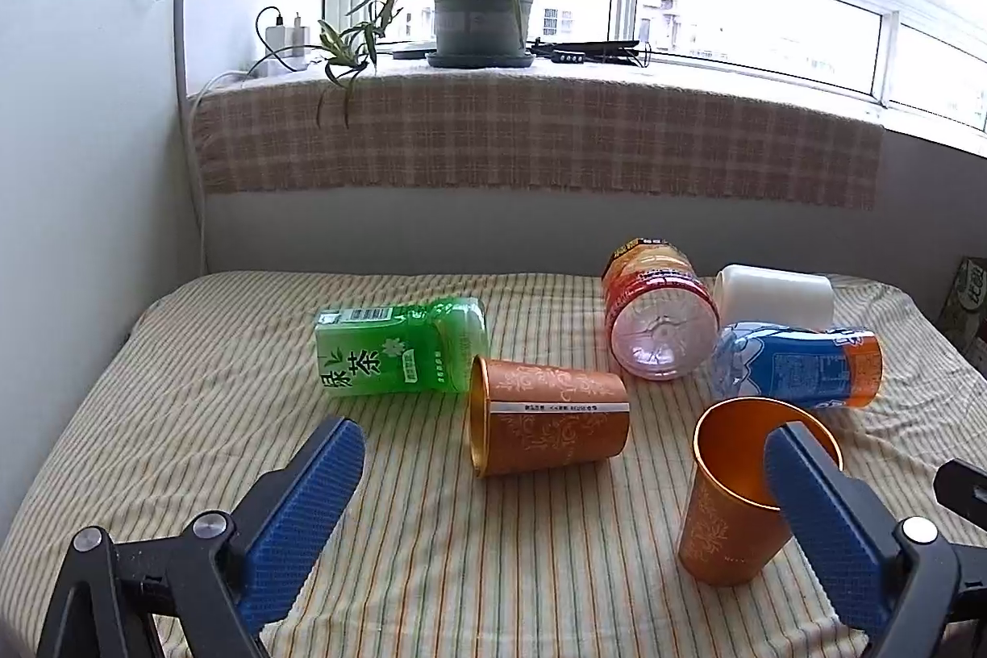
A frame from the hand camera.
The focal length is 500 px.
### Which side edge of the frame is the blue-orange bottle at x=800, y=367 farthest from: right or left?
left

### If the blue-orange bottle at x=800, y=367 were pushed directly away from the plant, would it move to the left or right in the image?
right

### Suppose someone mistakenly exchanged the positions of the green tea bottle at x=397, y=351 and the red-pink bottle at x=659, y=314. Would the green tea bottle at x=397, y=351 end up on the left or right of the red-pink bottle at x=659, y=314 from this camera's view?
right

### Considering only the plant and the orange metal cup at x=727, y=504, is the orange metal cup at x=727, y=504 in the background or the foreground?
the foreground

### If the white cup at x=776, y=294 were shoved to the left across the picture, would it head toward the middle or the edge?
the middle

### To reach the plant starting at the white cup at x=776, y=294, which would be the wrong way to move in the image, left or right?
right

